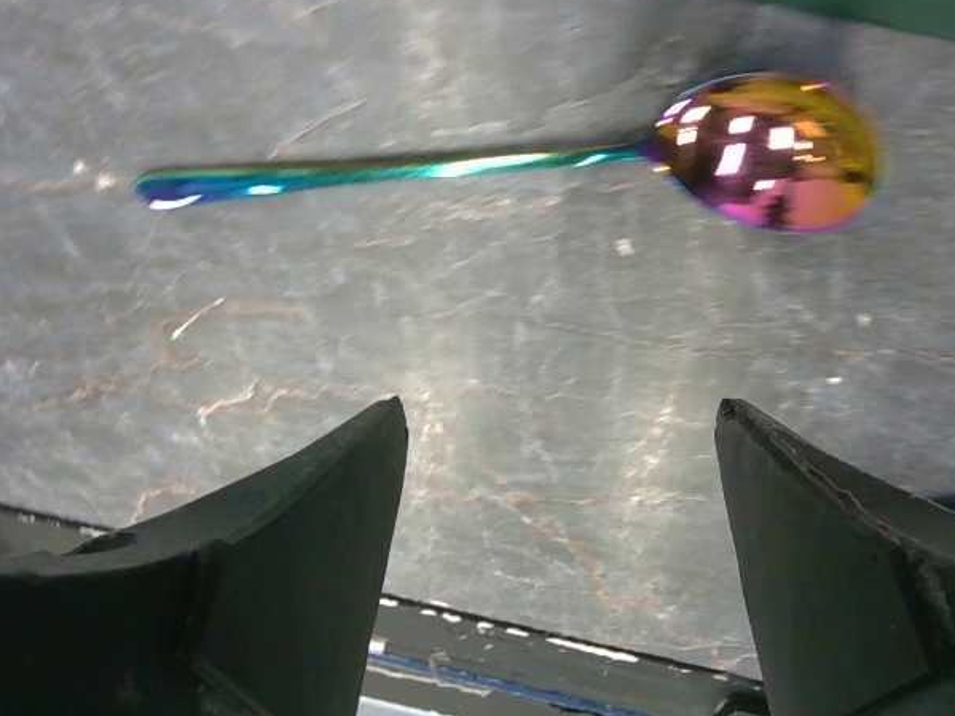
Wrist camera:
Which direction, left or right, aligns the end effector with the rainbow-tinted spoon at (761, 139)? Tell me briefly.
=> Right, no doubt.
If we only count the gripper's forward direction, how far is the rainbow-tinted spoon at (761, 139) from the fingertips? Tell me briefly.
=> About 1.8 inches along the axis.
